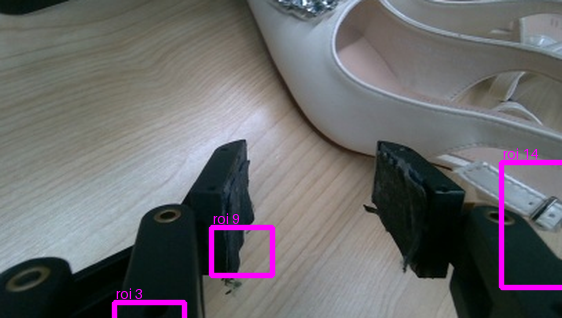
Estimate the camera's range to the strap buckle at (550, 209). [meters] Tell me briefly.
The scene depth at the strap buckle at (550, 209) is 0.104m.
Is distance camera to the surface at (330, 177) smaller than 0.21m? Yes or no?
yes
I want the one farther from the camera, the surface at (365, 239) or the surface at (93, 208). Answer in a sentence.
For the surface at (365, 239) versus the surface at (93, 208), the deeper object is the surface at (365, 239).
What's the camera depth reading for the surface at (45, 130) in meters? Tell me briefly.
The surface at (45, 130) sits 0.119m from the camera.
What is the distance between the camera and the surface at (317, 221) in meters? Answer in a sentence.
The picture puts the surface at (317, 221) at a depth of 0.148m.
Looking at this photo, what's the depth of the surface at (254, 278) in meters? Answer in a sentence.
In camera coordinates, the surface at (254, 278) has a depth of 0.128m.
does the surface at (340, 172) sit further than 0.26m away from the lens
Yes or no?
no
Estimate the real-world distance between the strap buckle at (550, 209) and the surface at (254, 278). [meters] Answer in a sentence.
Going straight from the strap buckle at (550, 209) to the surface at (254, 278) covers 0.113m.
